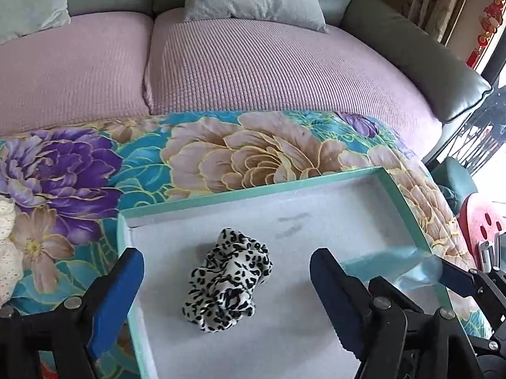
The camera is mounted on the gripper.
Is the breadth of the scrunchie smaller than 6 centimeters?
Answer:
Yep.
